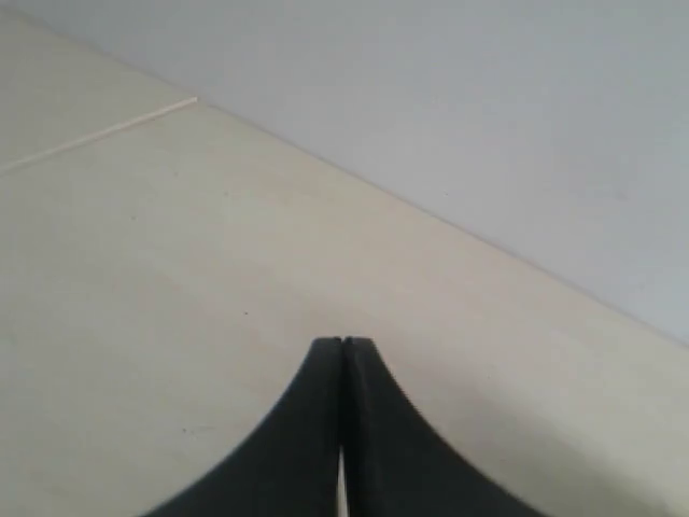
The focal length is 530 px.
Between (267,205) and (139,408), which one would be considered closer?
(139,408)

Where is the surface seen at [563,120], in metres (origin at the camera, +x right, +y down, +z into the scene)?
(0.235, -0.122, 0.567)

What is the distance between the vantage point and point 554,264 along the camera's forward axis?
2.119ft

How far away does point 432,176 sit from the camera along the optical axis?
0.645m

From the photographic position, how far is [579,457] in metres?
0.418

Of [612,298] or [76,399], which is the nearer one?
[76,399]

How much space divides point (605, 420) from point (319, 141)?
0.435m

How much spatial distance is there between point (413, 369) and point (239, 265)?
6.70 inches

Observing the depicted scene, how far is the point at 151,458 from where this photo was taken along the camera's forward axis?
0.293 meters

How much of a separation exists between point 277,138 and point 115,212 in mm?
282

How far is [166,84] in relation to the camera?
0.712 meters

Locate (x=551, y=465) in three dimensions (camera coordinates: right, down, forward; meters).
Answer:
(0.156, 0.172, 0.399)

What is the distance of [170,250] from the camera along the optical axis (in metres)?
0.440

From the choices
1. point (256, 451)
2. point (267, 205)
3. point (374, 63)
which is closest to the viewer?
point (256, 451)

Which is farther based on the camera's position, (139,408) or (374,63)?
(374,63)

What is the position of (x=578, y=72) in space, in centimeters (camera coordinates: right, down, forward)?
(23.9, -16.4, 54.0)

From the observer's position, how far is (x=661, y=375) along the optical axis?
56.0 centimetres

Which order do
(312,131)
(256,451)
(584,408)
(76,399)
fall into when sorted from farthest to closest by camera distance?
(312,131) → (584,408) → (76,399) → (256,451)

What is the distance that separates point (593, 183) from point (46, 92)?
607 millimetres

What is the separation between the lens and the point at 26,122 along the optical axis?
1.715ft

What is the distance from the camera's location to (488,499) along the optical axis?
0.062 meters

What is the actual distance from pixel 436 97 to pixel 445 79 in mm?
22

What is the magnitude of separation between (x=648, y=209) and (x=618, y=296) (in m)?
0.117
